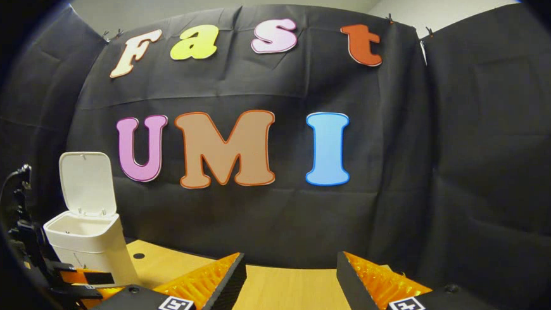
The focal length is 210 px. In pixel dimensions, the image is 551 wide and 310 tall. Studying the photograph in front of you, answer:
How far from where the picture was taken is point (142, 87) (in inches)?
29.88

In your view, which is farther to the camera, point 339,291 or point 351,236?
point 351,236

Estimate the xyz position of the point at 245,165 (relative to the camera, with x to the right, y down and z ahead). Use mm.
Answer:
(-105, 38, 726)

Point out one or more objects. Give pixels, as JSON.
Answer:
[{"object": "bin", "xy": [90, 243]}]

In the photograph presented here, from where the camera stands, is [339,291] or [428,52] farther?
[428,52]

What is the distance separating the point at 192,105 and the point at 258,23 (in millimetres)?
543

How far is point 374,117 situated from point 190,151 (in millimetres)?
702

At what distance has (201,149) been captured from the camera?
734 mm

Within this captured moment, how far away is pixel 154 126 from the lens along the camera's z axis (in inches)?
29.18

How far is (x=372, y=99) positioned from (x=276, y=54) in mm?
429

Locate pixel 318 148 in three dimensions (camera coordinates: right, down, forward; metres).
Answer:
(0.151, -0.028, 0.716)

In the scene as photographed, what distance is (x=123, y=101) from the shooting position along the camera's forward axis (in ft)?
2.442

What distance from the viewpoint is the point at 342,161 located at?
0.711m

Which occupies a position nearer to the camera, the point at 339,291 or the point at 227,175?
the point at 339,291

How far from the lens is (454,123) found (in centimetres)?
61.8

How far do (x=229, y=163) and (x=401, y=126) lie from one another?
0.681m

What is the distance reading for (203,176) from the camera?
73.2 cm

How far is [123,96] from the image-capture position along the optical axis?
2.445 ft
